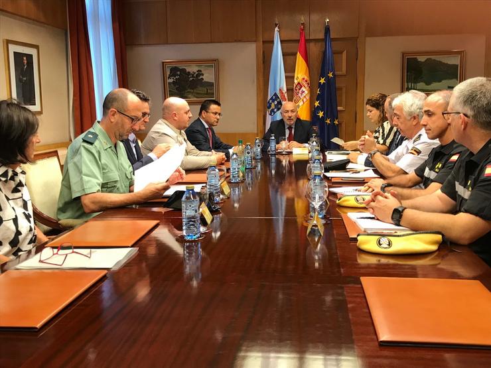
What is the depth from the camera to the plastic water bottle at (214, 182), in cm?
246.7
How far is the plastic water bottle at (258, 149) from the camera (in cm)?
459.8
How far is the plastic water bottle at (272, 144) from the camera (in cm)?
496.5
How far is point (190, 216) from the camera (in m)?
1.795
